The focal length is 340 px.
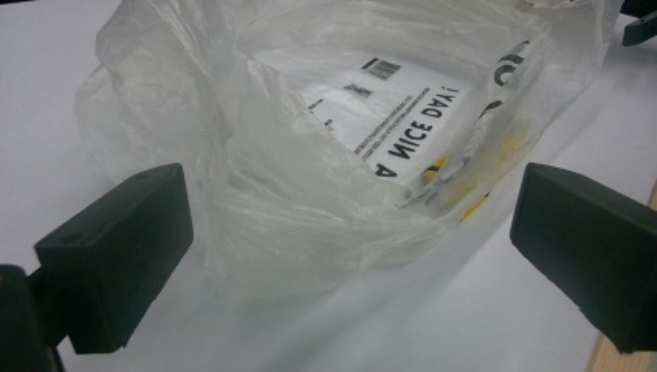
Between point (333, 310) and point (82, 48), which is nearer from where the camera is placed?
point (333, 310)

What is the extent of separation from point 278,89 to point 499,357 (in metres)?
0.149

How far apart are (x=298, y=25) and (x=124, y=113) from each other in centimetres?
20.7

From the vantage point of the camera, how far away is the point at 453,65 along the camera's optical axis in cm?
30.6

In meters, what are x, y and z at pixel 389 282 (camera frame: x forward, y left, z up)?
(0.158, -0.030, -0.046)

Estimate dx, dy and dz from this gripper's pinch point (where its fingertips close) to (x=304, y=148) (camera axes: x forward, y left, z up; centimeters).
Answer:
(3.0, 2.0, 2.2)

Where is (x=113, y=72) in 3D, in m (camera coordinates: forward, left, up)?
(0.118, 0.076, 0.040)

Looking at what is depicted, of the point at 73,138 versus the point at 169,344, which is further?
the point at 73,138

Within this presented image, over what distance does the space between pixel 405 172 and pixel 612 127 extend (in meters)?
0.207

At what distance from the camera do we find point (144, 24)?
0.112 meters

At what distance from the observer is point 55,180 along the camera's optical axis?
0.177 meters

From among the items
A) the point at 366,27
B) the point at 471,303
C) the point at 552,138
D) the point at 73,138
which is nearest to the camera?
the point at 471,303

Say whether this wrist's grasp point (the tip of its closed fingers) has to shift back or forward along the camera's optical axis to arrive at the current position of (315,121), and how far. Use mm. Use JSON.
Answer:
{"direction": "forward", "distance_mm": 40}

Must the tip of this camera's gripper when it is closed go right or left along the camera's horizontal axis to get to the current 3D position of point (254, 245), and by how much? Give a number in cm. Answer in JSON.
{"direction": "left", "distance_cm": 3.3}

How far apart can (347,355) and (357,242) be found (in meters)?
0.046

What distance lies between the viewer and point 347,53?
311 millimetres

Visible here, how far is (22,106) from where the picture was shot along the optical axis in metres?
0.217

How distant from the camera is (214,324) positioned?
13.6cm

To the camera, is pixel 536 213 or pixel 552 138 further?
pixel 552 138

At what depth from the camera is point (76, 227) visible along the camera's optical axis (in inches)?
2.43

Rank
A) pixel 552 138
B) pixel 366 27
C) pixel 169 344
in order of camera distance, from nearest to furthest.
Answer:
pixel 169 344
pixel 552 138
pixel 366 27

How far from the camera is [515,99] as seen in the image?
0.191 meters

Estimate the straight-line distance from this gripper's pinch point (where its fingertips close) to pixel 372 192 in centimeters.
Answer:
3.8

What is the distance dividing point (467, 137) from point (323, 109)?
112 millimetres

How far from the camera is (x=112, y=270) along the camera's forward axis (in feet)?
0.202

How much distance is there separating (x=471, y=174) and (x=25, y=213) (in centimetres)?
21.8

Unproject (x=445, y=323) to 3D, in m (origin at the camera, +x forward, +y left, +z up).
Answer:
(0.147, -0.052, -0.061)
